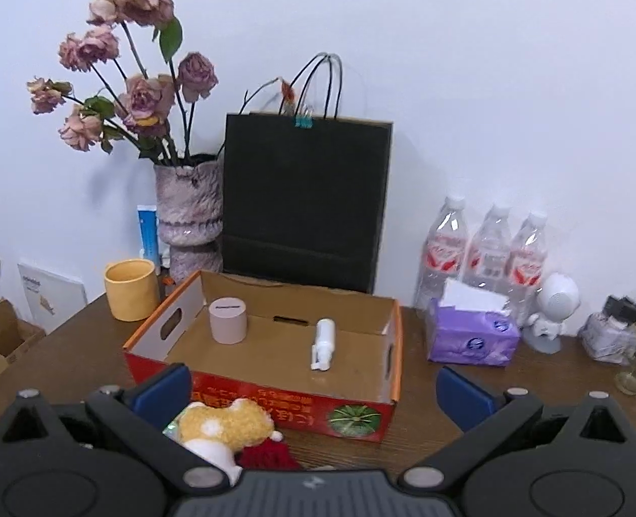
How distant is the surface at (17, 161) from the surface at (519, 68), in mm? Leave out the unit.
1356

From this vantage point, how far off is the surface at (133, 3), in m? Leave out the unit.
0.315

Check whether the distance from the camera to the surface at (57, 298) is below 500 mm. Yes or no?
No.

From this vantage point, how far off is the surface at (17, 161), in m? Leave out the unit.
0.897

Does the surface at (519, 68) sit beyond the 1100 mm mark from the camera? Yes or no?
No.

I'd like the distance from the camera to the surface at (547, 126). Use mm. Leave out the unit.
514

